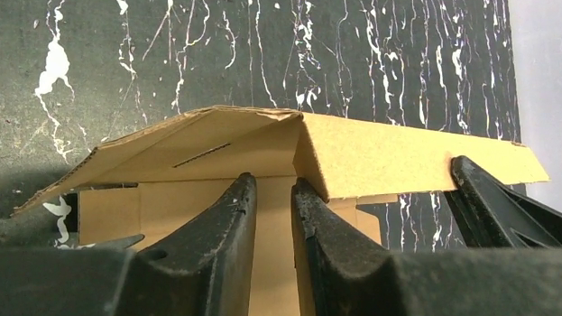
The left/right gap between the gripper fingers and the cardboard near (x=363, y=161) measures 33 millimeters to the right.
